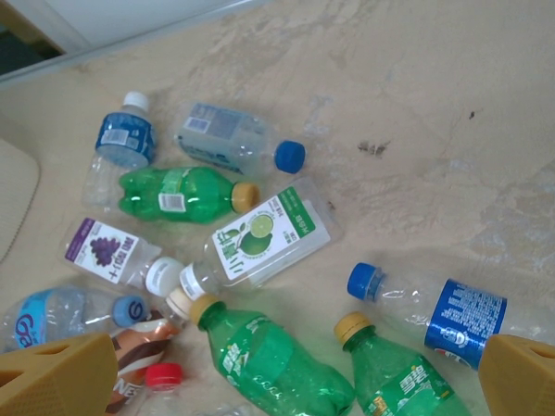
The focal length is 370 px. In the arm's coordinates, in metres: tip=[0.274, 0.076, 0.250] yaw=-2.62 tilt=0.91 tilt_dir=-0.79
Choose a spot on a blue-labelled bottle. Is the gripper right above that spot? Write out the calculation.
Blue-labelled bottle: pixel (463, 320)
Where the gripper would land: (382, 367)
Offset right in the picture ≈ 0.057 m
Offset up in the picture ≈ 0.029 m
Picture right, in the arm's axes = (cos(yaw), sin(yaw)) = (cos(-2.62), sin(-2.62)) = (-0.867, -0.498)
Picture up, in the arm's axes = (-sin(yaw), cos(yaw)) = (0.498, -0.867)
Move = offset right × picture right + offset up × picture up = 0.057 × (-0.867, -0.498) + 0.029 × (0.498, -0.867) = (-0.035, -0.054) m
New position = tip + move = (0.274, 0.076) + (-0.035, -0.054) = (0.239, 0.022) m
Length of the move = √((-0.035)² + (-0.054)²) = 0.064 m
Lined up (within 0.02 m)? 0.064 ≥ 0.02, so no
